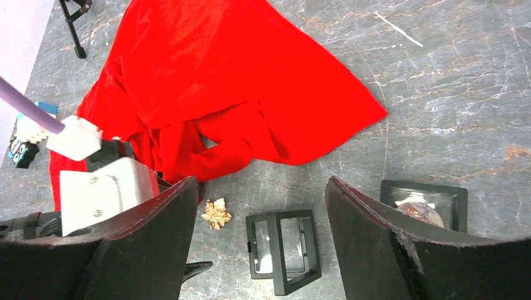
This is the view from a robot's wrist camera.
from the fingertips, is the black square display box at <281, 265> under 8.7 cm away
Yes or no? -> No.
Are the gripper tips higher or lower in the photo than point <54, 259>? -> In the photo, the gripper tips appear higher than point <54, 259>.
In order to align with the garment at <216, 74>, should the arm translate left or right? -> Going by the photo, left.
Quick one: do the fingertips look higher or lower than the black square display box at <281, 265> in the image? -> In the image, the fingertips appear higher than the black square display box at <281, 265>.
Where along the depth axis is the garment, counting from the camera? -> Close to 37.1 cm.
